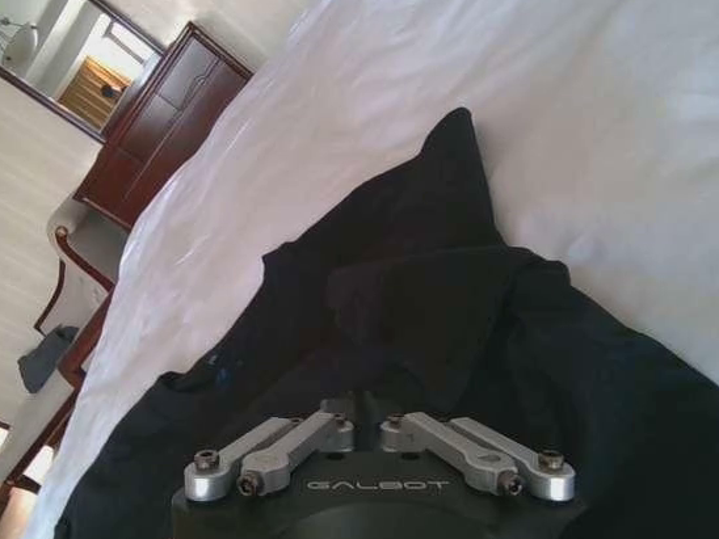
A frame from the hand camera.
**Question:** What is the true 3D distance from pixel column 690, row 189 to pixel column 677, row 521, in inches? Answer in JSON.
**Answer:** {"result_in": 4.4}

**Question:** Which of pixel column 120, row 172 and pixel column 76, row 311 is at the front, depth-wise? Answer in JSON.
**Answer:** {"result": "pixel column 120, row 172"}

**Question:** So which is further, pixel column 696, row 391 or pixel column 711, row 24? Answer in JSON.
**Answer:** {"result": "pixel column 711, row 24"}

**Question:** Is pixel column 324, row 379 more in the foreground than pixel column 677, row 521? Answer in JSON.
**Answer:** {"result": false}

